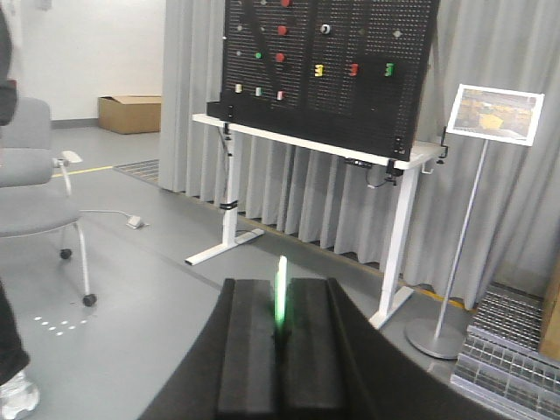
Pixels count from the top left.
What's the distance to the spot at pixel x=524, y=227 from the camera position (m)? Round it. Number only.
2.1
How far into the scene is the spot at pixel x=212, y=262, counting from the camera (m)? Round it. Number only.
2.4
Camera distance of the spot at pixel x=175, y=259 (m)? Round it. Number only.
2.4
Which sits in front relative to the camera, the spot at pixel x=402, y=380 or the spot at pixel x=510, y=46?
spot at pixel x=402, y=380
Between the spot at pixel x=435, y=242 and the spot at pixel x=487, y=343, which is at greater depth?
spot at pixel x=435, y=242
Give an estimate of the distance between the spot at pixel x=487, y=343 and the spot at pixel x=402, y=380. I need it in m. Round it. Number only.
1.9
How far is the spot at pixel x=212, y=262 away from the spot at pixel x=175, y=259 (m)? Round it. Number only.
0.2
